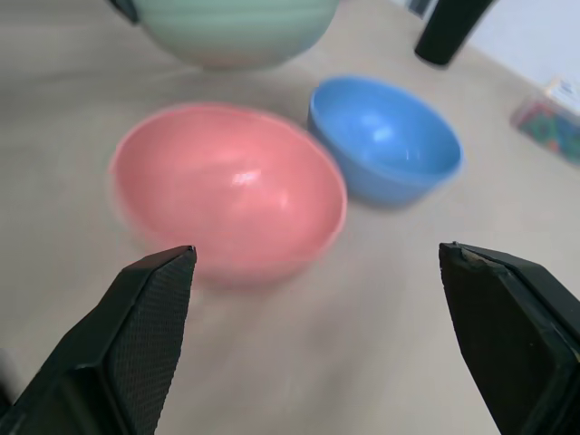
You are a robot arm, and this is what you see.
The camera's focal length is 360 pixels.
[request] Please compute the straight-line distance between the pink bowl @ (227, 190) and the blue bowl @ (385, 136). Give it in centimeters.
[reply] The distance is about 18.1 cm.
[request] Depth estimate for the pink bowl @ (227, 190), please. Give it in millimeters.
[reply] Looks like 264 mm.
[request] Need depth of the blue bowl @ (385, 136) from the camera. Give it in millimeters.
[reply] Looks like 357 mm.
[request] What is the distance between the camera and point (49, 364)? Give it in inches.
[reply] The depth is 2.3 in.
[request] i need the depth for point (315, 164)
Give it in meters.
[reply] It's roughly 0.261 m from the lens.
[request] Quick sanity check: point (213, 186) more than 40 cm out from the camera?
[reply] no
